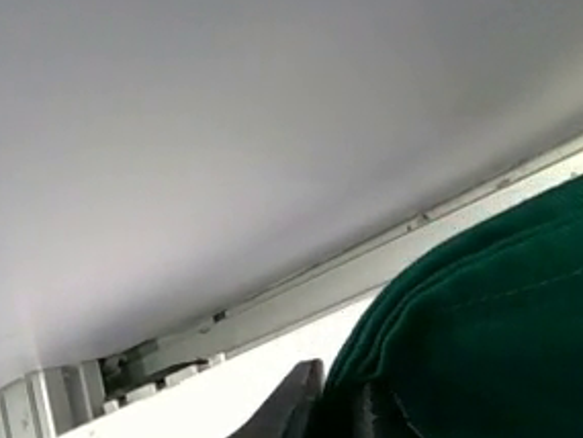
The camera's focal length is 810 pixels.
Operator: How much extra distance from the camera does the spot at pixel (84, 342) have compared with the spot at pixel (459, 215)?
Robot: Around 10.8 centimetres deeper.
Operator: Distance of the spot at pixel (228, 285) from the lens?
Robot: I'd estimate 30.4 centimetres.
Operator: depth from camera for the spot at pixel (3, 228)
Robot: 20.7 centimetres or so.
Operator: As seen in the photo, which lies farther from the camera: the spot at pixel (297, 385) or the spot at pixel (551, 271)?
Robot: It would be the spot at pixel (551, 271).
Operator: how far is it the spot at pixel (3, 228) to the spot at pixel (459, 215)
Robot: Straight line: 12.4 centimetres.
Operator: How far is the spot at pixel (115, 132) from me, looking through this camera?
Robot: The depth is 17.2 centimetres.
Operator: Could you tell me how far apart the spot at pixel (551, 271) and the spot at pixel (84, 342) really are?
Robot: 23.7 centimetres or so.
